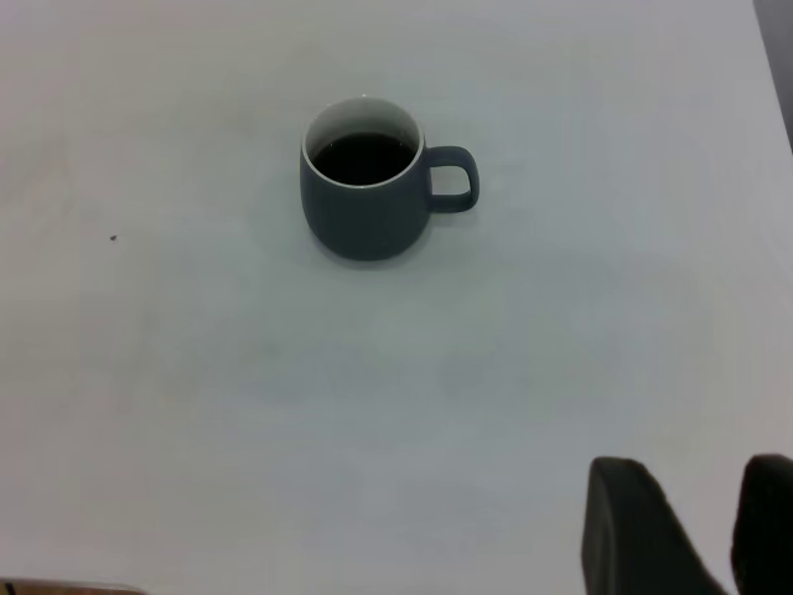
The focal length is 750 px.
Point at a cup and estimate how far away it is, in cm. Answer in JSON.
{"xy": [362, 141], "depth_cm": 54.3}
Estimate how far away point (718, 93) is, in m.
0.670
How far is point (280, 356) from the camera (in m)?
0.530
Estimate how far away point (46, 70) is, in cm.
66.0
